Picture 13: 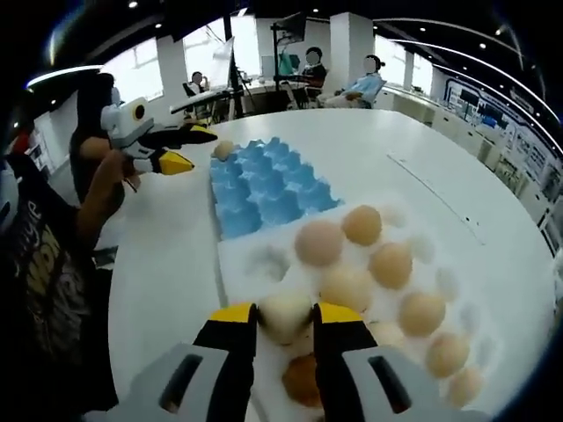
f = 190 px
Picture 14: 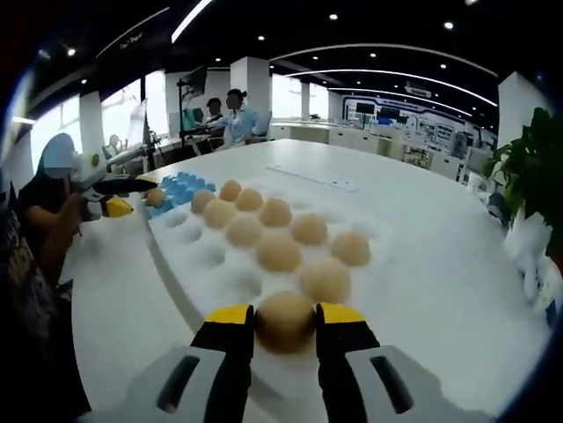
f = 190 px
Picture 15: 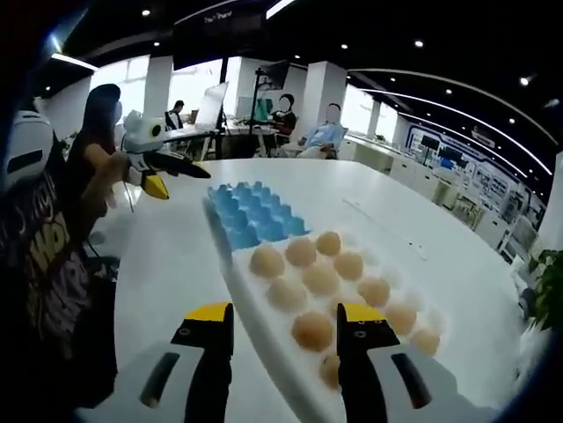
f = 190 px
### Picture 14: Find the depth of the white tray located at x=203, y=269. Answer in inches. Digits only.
6.4

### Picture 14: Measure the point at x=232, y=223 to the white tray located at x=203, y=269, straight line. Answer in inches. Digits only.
2.6

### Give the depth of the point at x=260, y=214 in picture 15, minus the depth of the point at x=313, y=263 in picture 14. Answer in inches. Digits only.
7.9

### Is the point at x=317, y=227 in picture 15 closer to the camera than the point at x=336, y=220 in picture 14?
No

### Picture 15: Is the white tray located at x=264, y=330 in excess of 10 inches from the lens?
No

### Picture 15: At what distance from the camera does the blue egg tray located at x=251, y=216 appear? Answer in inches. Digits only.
13.1

